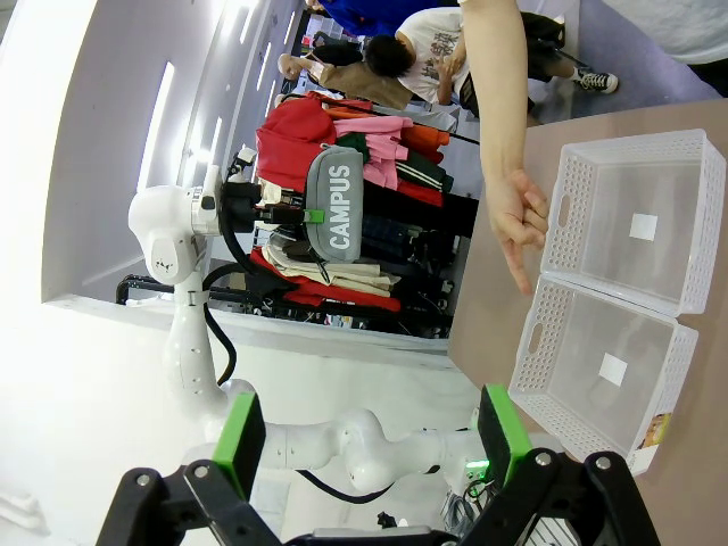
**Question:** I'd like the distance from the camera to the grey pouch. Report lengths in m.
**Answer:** About 0.706 metres

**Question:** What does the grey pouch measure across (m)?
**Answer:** About 0.099 metres

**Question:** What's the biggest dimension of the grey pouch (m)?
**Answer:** About 0.205 metres

